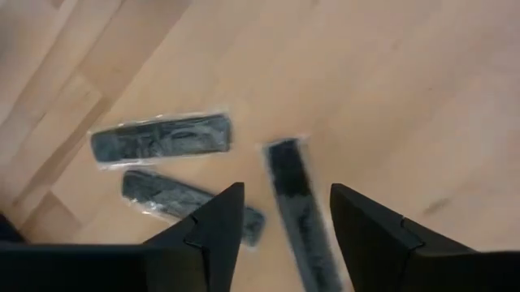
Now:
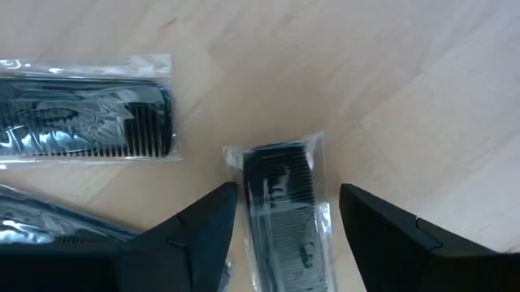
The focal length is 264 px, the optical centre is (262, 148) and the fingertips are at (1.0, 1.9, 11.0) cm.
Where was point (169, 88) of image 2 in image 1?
[229, 118]
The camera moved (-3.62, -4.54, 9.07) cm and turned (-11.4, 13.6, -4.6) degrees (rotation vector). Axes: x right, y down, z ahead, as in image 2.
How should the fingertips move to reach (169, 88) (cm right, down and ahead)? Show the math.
In image 1: (229, 118)
Lens distortion: small
With the camera's turn undone = (229, 118) rotated by (11.4, -13.6, 4.6) degrees = (164, 53)
Disparity in y = 53 - 88 = -35 px
Pixels from centre = 53 - 148 = -95 px
Depth = (focal length * move down - pixels from centre * move ahead) / disparity = (264 * (-4.54) - (-95) * 9.07) / (-35) = (-1198.56 - (-861.65)) / (-35) = -336.91 / (-35) = 9.6 cm
Right of the camera = (x - centre x) * depth / focal length = (169 - 262) * 9.6 / 264 = -3.4 cm
Down from the camera = (y - centre y) * depth / focal length = (88 - 148) * 9.6 / 264 = -2.2 cm
From the fingertips = (right, down, depth) - fingertips = (-3.4, -2.2, 9.6) - (1.0, 1.9, 11.0) = (-4.4, -4.1, -1.4) cm
Between the fingers? no
